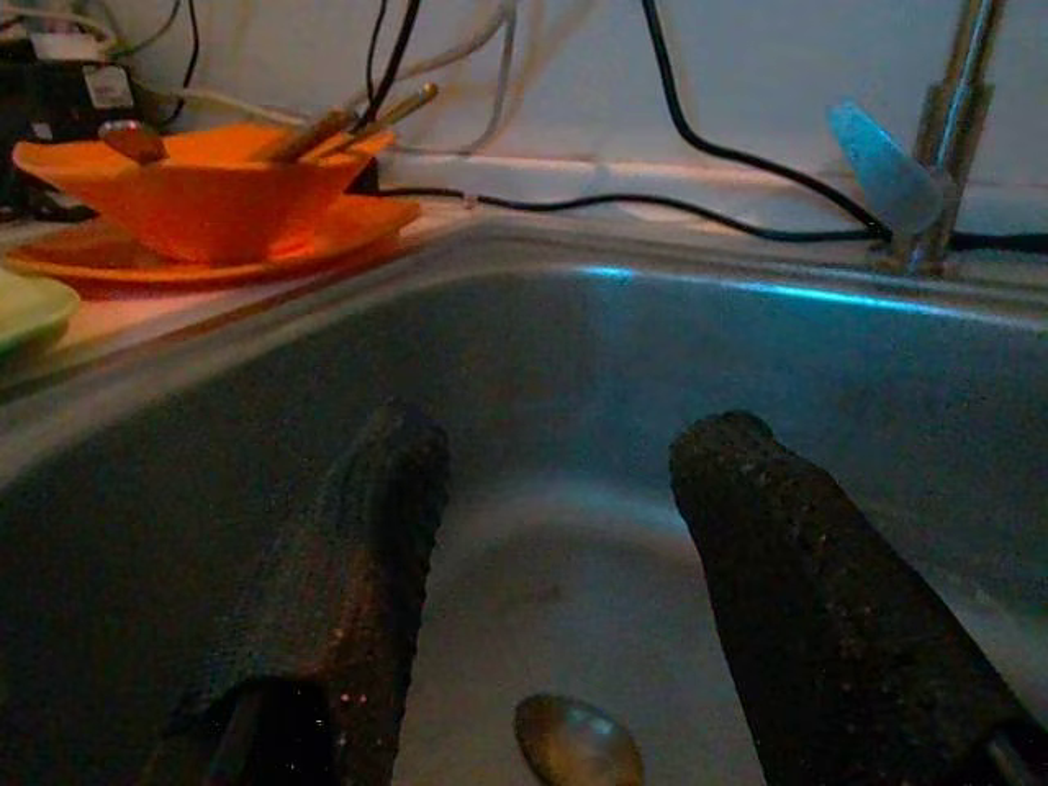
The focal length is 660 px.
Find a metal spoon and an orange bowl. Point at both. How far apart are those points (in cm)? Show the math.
Metal spoon: at (573, 744), depth ≈ 29.8 cm
Orange bowl: at (154, 203), depth ≈ 31.8 cm
Gap in the image plane ≈ 32.2 cm
Depth gap = 31.8 - 29.8 = 2.0 cm
Straight-line distance = √(gap in the image plane² + depth gap²) = √(32.2² + 2.0²) = 32.3 cm
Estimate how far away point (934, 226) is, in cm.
31.1
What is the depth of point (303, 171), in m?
0.33
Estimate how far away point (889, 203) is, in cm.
30.7
